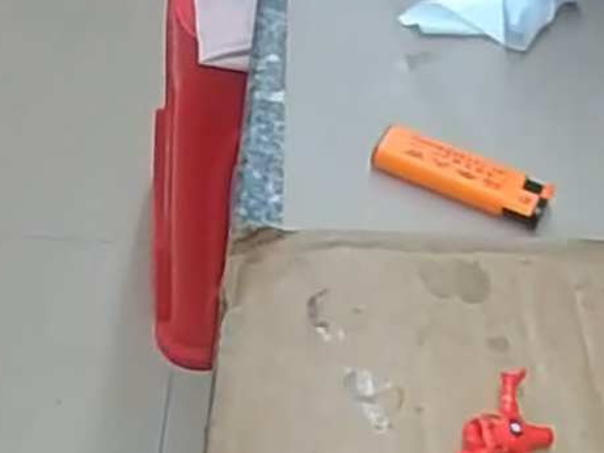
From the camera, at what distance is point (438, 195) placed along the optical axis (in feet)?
1.40

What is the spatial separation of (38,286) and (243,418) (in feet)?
3.66

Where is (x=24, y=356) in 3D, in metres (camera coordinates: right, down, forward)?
(-0.428, 0.200, 1.427)

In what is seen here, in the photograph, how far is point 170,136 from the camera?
3.634 ft

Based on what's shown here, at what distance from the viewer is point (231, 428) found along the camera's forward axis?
0.34m

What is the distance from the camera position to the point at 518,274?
39.3 centimetres

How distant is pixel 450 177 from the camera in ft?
1.39

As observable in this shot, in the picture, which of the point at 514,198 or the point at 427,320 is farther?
the point at 514,198

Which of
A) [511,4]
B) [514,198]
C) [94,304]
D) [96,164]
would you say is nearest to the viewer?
[514,198]

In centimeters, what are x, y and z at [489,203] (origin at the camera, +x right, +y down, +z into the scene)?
(8.4, -1.0, 42.0)

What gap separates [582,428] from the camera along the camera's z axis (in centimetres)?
35.1

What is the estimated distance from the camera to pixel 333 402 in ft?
1.15

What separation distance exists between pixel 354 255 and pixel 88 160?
5.760 ft

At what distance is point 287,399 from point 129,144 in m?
1.65

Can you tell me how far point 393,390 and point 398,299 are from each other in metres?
0.04

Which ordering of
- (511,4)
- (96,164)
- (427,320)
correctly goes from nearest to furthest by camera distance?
1. (427,320)
2. (511,4)
3. (96,164)

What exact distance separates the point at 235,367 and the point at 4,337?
3.824 ft

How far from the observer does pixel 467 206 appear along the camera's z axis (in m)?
0.42

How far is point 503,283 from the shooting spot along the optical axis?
389 millimetres

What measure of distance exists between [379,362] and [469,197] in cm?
10.2

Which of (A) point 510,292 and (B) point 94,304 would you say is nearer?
(A) point 510,292

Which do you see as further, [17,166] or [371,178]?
[17,166]

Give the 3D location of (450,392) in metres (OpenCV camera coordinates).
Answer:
(0.055, 0.062, 0.353)
